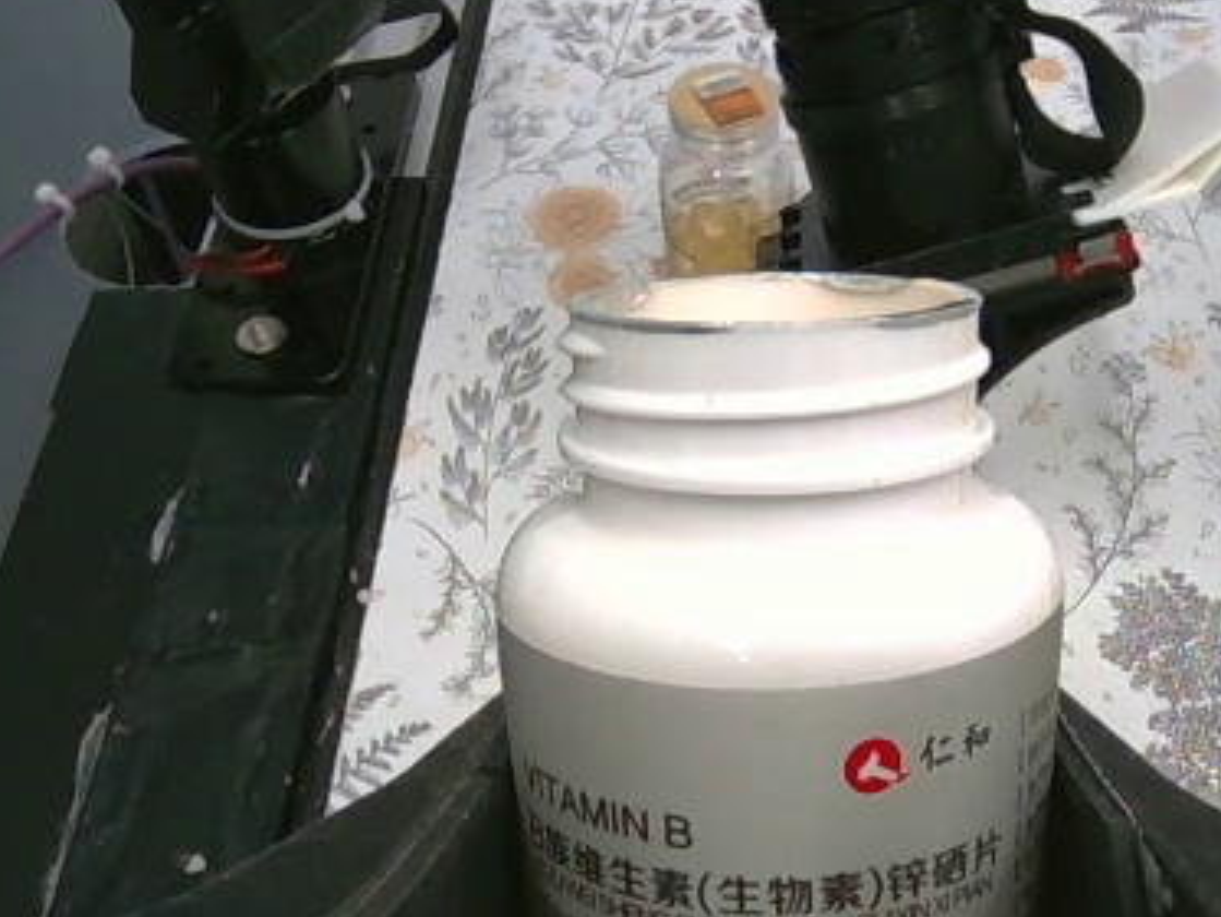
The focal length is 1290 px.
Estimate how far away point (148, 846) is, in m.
0.391
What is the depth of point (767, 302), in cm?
10.3
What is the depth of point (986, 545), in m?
0.102
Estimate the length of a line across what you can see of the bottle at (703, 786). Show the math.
Physical span ≈ 4.4 cm
Edge pixels: (518, 786), (1045, 786)
Apparent span = 1045 − 518 = 527 px
